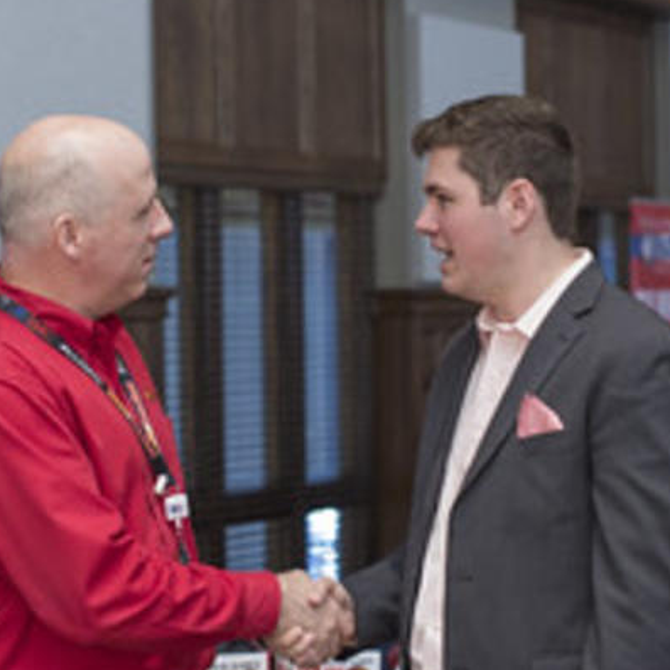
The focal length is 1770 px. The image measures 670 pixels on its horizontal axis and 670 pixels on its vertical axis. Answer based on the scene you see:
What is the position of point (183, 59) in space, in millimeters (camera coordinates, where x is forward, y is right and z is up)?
(6591, -567, 1027)

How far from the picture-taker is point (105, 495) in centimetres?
242

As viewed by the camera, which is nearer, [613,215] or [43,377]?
[43,377]

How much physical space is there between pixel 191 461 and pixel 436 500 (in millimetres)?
4200

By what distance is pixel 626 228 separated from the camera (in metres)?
9.15

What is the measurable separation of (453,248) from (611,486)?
17.0 inches

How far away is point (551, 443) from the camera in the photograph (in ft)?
7.70

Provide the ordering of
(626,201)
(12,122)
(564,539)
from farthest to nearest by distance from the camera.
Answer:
1. (626,201)
2. (12,122)
3. (564,539)

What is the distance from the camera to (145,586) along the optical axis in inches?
92.1

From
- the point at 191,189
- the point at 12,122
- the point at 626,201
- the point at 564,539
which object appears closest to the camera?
the point at 564,539

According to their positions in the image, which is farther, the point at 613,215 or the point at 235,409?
the point at 613,215

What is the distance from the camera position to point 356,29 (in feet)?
24.1

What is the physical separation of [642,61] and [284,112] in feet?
9.41

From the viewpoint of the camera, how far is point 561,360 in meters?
2.39

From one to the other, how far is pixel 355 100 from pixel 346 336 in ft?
3.24

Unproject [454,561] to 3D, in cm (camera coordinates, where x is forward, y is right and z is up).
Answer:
(242, 16, -31)

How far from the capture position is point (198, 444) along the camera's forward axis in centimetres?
675

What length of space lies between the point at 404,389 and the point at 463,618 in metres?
5.03

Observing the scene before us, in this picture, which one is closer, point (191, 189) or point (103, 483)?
point (103, 483)

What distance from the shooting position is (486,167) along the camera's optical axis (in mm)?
2476

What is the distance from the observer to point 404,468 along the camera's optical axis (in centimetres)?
743

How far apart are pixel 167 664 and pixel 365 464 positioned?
5.03 m

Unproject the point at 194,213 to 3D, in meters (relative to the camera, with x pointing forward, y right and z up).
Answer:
(6.75, -0.53, 0.46)
